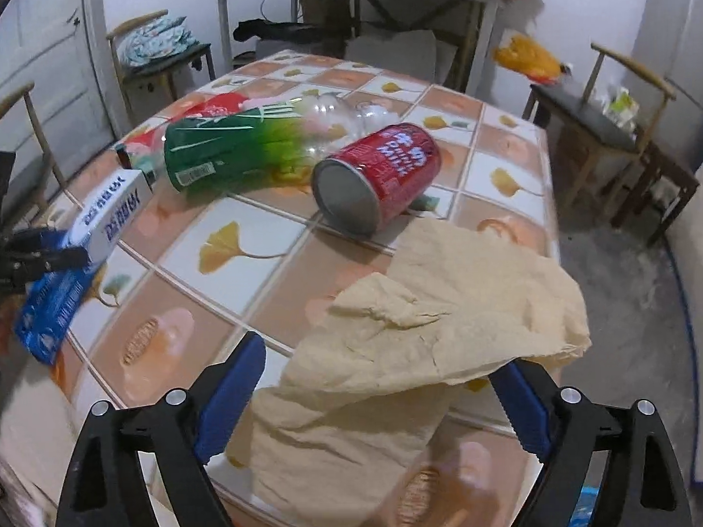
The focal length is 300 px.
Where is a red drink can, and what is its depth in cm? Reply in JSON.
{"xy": [365, 184], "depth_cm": 19.6}
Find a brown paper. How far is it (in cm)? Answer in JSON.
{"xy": [378, 417], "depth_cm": 13.9}
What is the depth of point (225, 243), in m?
0.23
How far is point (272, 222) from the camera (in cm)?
24.7
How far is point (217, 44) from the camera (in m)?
1.23
